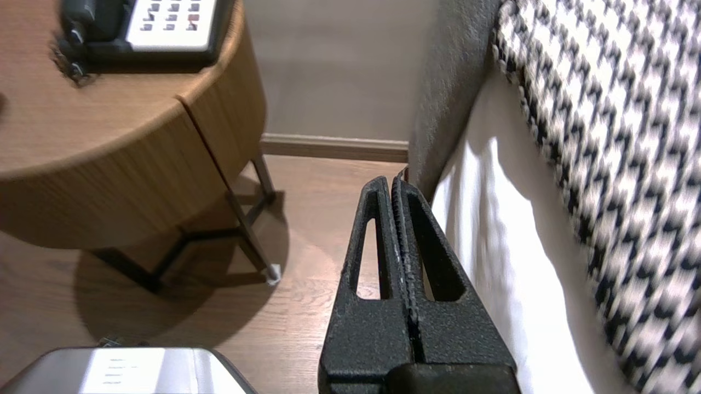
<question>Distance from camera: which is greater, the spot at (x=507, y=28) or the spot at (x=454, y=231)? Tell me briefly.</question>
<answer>That would be the spot at (x=454, y=231).</answer>
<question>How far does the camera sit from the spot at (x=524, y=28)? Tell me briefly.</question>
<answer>Close to 302 millimeters.</answer>
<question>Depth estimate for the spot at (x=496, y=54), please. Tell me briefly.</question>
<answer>It's roughly 347 millimeters from the lens.</answer>
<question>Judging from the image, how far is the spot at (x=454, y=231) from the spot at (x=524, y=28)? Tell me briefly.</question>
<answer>~274 millimeters</answer>
